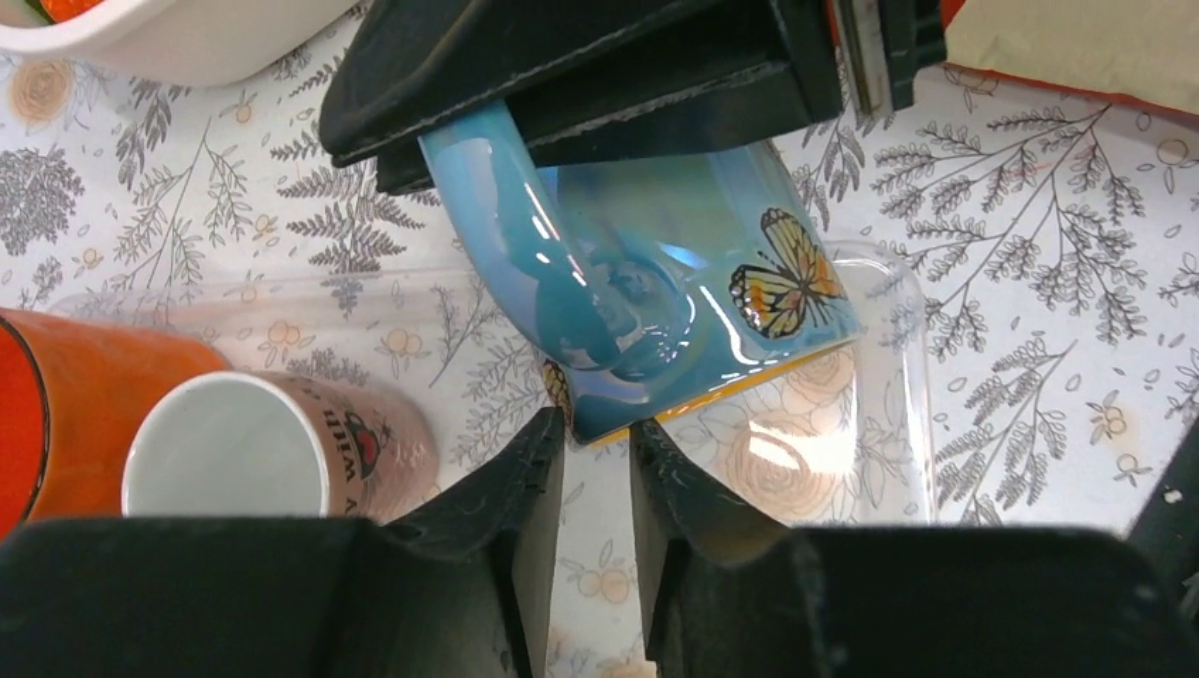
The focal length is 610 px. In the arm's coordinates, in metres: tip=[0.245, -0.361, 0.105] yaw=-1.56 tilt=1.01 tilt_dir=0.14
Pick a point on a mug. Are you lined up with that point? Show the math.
Mug: at (260, 444)
Going straight down, the gripper lands at: (593, 421)
Gap right in the image ≈ -0.109 m
Gap up in the image ≈ -0.008 m
Image right, in the arm's axes = (cos(yaw), sin(yaw)) = (cos(-1.56), sin(-1.56)) = (0.011, -1.000)
Image up, in the arm's axes = (-sin(yaw), cos(yaw)) = (1.000, 0.011)
Move = gap right × image right + gap up × image up = -0.109 × (0.011, -1.000) + (-0.008) × (1.000, 0.011) = (-0.009, 0.109) m
New position = tip + move = (0.245, -0.361) + (-0.009, 0.109) = (0.236, -0.252) m
Length of the move = √((-0.009)² + 0.109²) = 0.109 m
Lined up (within 0.02 m)? 0.109 ≥ 0.02, so no
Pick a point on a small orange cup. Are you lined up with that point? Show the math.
Small orange cup: at (89, 373)
Going straight down, the gripper lands at: (593, 421)
Gap right in the image ≈ -0.180 m
Gap up in the image ≈ 0.015 m
Image right, in the arm's axes = (cos(yaw), sin(yaw)) = (cos(-1.56), sin(-1.56)) = (0.011, -1.000)
Image up, in the arm's axes = (-sin(yaw), cos(yaw)) = (1.000, 0.011)
Move = gap right × image right + gap up × image up = -0.180 × (0.011, -1.000) + 0.015 × (1.000, 0.011) = (0.013, 0.180) m
New position = tip + move = (0.245, -0.361) + (0.013, 0.180) = (0.258, -0.181) m
Length of the move = √(0.013² + 0.180²) = 0.180 m
Lined up (within 0.02 m)? 0.180 ≥ 0.02, so no
